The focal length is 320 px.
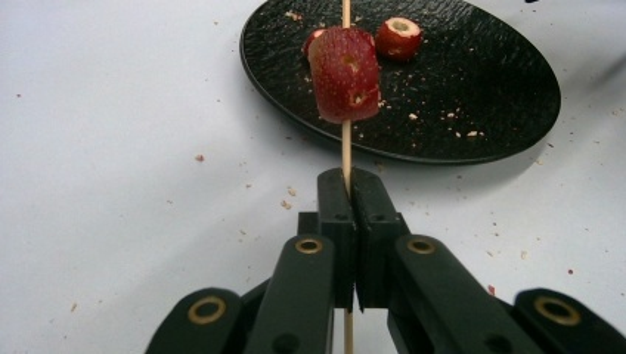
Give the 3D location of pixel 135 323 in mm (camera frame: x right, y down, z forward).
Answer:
(-68, 56, 121)

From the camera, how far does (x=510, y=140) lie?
0.169 metres

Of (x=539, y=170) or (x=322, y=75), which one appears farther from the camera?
(x=539, y=170)

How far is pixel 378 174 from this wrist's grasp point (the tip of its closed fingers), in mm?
67

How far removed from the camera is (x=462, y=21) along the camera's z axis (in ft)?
0.848

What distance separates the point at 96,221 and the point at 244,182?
0.068 m

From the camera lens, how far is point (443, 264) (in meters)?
0.064

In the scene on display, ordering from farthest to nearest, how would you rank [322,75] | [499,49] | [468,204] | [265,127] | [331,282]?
1. [499,49]
2. [265,127]
3. [468,204]
4. [322,75]
5. [331,282]

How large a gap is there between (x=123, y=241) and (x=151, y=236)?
12 mm

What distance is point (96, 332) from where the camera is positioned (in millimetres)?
118

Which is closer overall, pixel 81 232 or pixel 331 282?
pixel 331 282

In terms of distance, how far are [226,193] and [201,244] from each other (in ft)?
0.093

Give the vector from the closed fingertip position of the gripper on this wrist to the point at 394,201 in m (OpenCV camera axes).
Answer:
(0.032, 0.005, 0.051)

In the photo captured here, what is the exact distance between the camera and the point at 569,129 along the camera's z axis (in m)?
0.213

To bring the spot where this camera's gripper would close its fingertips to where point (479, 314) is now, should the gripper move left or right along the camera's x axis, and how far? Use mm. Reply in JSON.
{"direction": "right", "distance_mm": 17}

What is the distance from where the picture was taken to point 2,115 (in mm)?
179

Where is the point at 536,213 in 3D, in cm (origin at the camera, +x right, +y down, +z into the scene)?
(11.7, 1.9, 16.7)

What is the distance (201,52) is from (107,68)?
6.2cm

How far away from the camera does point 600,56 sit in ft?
0.907

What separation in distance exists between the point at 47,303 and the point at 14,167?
8.0 cm

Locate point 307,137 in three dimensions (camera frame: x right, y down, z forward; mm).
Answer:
(-3, -23, 188)

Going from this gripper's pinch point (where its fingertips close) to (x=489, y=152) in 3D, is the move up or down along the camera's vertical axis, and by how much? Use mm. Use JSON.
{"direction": "up", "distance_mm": 20}

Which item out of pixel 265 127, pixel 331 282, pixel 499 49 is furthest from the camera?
pixel 499 49

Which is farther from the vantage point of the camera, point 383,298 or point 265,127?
point 265,127

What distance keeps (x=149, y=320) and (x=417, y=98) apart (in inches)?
7.31

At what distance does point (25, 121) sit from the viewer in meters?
0.178

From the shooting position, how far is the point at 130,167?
16.4cm
